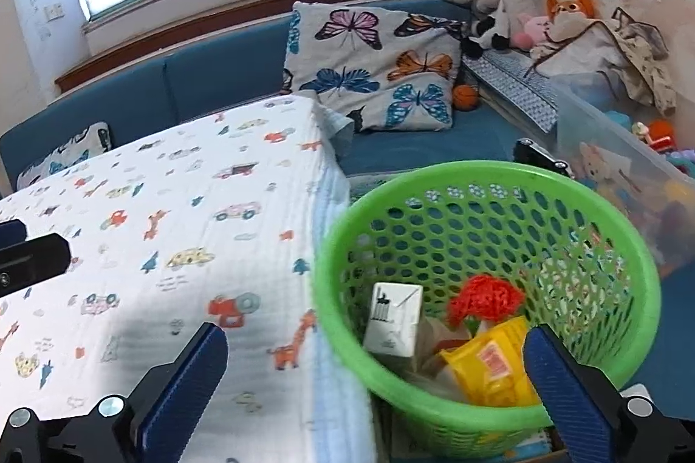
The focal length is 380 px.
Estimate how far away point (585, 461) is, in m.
0.063
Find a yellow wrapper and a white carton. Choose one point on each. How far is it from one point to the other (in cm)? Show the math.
Yellow wrapper: at (491, 365), depth ≈ 28.1 cm
White carton: at (393, 320), depth ≈ 30.1 cm
Gap in the image plane ≈ 8.8 cm
Depth gap = 30.1 - 28.1 = 2.0 cm
Straight-line distance = √(gap in the image plane² + depth gap²) = √(8.8² + 2.0²) = 9.0 cm
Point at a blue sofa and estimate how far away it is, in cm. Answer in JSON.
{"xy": [202, 80], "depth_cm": 118.8}
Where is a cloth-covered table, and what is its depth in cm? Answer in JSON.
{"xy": [178, 244], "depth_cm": 33.4}
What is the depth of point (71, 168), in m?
0.565
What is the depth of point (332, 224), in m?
0.331
